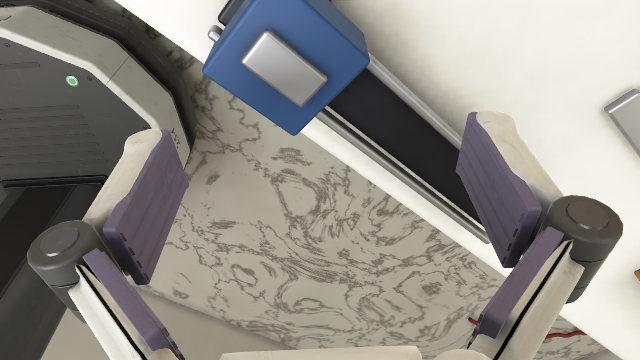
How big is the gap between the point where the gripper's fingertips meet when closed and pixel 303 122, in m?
0.044

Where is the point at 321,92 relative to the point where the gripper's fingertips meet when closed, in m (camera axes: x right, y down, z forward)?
(0.001, -0.026, 0.031)

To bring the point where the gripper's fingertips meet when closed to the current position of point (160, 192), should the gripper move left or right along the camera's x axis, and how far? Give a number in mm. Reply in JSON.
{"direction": "left", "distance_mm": 48}

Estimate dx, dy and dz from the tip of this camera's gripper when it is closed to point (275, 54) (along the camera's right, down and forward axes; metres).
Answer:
(-0.017, -0.038, 0.016)

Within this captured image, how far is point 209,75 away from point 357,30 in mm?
67

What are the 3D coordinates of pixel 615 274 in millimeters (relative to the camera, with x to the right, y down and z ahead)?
(248, 79, 332)

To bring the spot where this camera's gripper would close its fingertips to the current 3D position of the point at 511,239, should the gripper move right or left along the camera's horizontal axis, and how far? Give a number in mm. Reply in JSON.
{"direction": "right", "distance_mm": 50}

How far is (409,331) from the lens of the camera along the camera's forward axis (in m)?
1.869

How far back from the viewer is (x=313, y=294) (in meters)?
1.651

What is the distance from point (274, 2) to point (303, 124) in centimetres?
5.3

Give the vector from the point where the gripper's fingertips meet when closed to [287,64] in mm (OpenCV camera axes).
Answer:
(-13, -34, 18)

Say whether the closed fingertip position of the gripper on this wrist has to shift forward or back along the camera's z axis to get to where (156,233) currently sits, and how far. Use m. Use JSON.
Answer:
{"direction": "back", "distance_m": 0.020}

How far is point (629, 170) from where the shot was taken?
0.255m

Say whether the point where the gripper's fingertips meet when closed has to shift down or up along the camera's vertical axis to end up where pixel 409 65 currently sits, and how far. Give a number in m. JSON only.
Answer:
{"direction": "up", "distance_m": 0.049}

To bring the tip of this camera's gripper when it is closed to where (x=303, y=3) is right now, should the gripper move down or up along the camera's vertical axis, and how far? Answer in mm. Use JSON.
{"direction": "up", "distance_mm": 53}

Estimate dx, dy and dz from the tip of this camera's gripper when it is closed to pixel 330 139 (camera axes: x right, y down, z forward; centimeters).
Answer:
(0.7, -1.4, 10.1)

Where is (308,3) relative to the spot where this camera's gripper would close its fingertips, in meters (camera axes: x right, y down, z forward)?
(-0.004, -0.054, 0.009)

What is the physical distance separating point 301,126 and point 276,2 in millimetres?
54

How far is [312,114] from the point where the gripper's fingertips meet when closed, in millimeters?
43

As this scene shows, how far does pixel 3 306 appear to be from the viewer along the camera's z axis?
64.0cm
